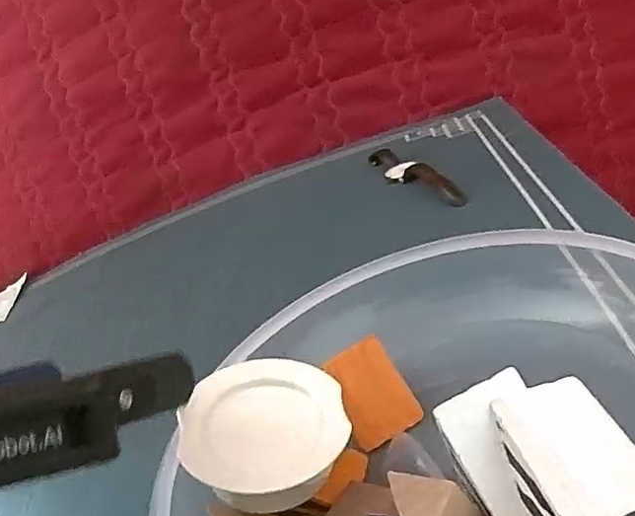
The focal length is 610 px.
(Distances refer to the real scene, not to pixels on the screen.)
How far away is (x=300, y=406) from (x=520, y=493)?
3.19 inches

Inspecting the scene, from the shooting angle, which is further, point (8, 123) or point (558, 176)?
point (8, 123)

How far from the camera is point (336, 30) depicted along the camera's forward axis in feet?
2.13

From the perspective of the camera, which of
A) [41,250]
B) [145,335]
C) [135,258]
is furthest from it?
[41,250]

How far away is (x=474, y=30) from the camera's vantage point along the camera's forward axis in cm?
63.1

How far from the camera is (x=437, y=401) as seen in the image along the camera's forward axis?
0.25 meters

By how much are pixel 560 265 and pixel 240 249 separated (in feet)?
1.02

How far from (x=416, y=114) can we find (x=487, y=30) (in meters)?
0.12

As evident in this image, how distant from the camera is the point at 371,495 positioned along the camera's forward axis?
196 millimetres

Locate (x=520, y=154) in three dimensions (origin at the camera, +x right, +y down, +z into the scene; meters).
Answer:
(0.160, -0.088, 0.474)

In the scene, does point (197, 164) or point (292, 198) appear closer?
point (292, 198)

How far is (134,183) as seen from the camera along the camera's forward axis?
0.73m

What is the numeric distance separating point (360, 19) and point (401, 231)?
33.0 centimetres

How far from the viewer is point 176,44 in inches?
26.38

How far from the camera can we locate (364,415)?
9.60 inches

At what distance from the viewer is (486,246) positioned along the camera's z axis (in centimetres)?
28.4

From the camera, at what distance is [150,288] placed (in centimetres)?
53.0

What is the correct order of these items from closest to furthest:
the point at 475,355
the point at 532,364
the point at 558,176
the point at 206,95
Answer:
the point at 532,364
the point at 475,355
the point at 558,176
the point at 206,95

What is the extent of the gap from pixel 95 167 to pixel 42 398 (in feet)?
2.09

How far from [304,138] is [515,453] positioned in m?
0.57

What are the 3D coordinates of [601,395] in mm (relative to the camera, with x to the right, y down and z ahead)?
(110, 52, 214)

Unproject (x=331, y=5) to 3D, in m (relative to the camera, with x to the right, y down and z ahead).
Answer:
(0.000, -0.279, 0.638)

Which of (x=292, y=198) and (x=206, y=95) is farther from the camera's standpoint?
(x=206, y=95)
